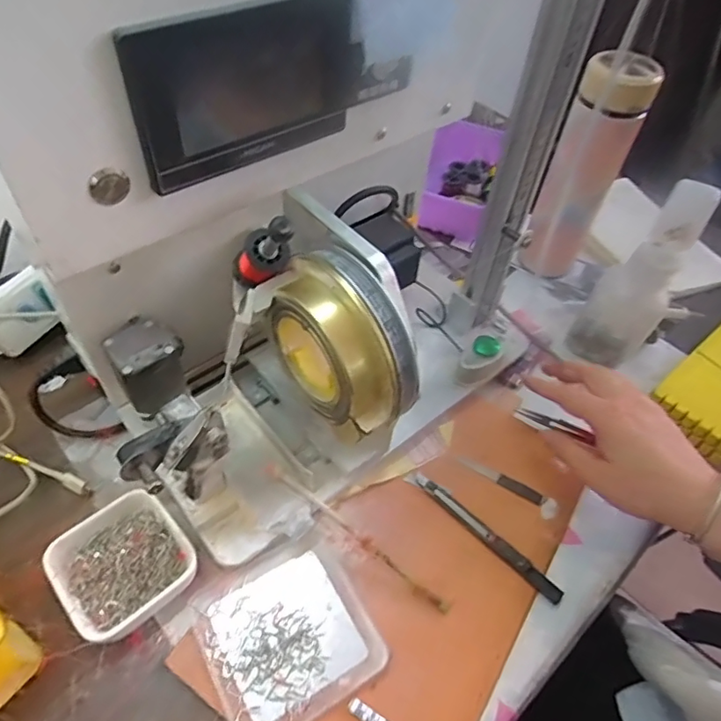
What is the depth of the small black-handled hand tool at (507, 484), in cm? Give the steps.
Opposite edges: (456, 456), (552, 518)
True size across the view ≈ 9.7 cm
Size in the image = √((552 - 456)² + (518 - 456)²) = 114 px
Focal length ≈ 540 px
Distance from the camera = focal length × true size / size in the image = 540 × 9.7 / 114 = 45.9 cm
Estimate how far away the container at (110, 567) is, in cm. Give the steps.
Opposite edges: (61, 607), (180, 528)
True size across the view ≈ 10.1 cm
Size in the image = √((180 - 61)² + (607 - 528)²) = 143 px
Distance from the camera = focal length × true size / size in the image = 540 × 10.1 / 143 = 38.1 cm
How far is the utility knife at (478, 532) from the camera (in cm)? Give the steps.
Opposite edges: (413, 473), (560, 599)
True size across the view ≈ 15.4 cm
Size in the image = √((560 - 413)² + (599 - 473)²) = 194 px
Distance from the camera = focal length × true size / size in the image = 540 × 15.4 / 194 = 42.9 cm
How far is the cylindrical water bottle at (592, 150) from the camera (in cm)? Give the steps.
Opposite edges: (634, 52), (529, 271)
True size across the view ≈ 25.1 cm
Size in the image = √((634 - 529)² + (271 - 52)²) = 243 px
Distance from the camera = focal length × true size / size in the image = 540 × 25.1 / 243 = 55.8 cm
